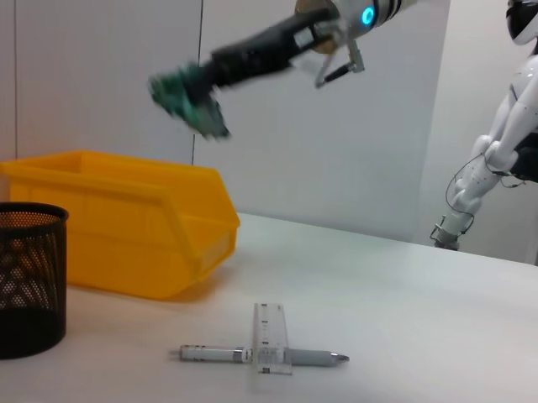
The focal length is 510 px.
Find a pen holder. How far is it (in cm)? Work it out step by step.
Location: (29, 281)
Opposite edges: (34, 202), (34, 354)
Apparent size = 354 - 202 = 152 px
Real size: about 12.8 cm
Depth = focal length * real size / apparent size = 510 * 12.8 / 152 = 42.9 cm
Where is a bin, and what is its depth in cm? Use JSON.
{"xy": [127, 240], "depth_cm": 50.7}
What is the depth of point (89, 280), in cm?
53.2
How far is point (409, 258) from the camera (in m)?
0.750
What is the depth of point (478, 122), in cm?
241.1
